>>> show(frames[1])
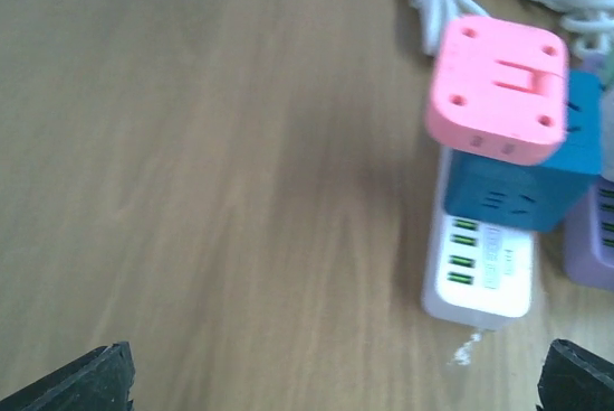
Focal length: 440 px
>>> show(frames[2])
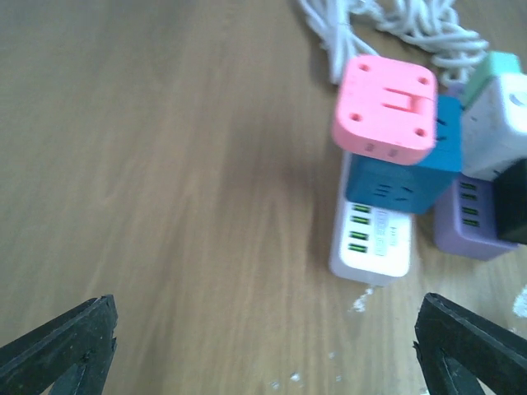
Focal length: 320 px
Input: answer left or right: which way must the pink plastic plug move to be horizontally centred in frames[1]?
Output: Left.
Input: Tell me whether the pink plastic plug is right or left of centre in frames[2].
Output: Right.
